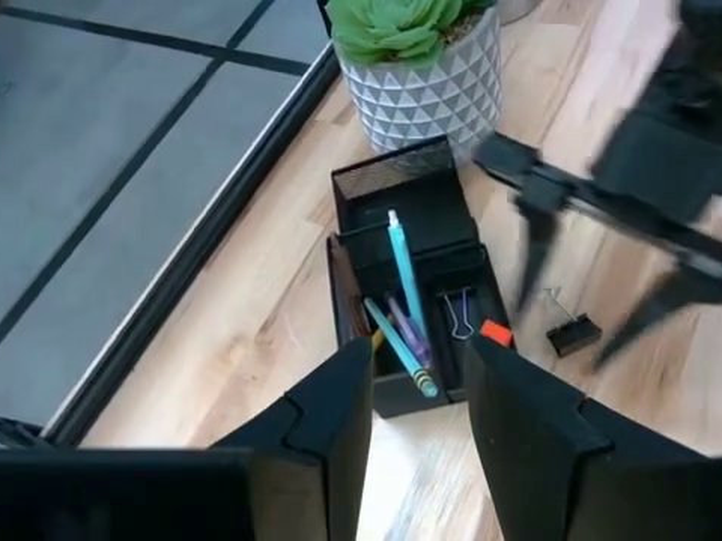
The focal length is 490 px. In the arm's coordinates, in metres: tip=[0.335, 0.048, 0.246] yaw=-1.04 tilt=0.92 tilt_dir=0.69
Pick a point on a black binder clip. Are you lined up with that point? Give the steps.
Black binder clip: pixel (573, 331)
Where the gripper would land if lowered vertically: (474, 499)
Gap right in the image ≈ 0.082 m
Gap up in the image ≈ 0.107 m
Image right, in the arm's axes = (cos(yaw), sin(yaw)) = (cos(-1.04), sin(-1.04)) = (0.506, -0.862)
Image up, in the arm's axes = (-sin(yaw), cos(yaw)) = (0.862, 0.506)
Move = gap right * image right + gap up * image up = 0.082 * (0.506, -0.862) + 0.107 * (0.862, 0.506) = (0.134, -0.017) m
Goal = tip + move = (0.335, 0.048) + (0.134, -0.017) = (0.469, 0.031) m
Length of the move = sqrt(0.134^2 + (-0.017)^2) = 0.135 m
Lined up (within 0.02 m)? 0.135 >= 0.02, so no
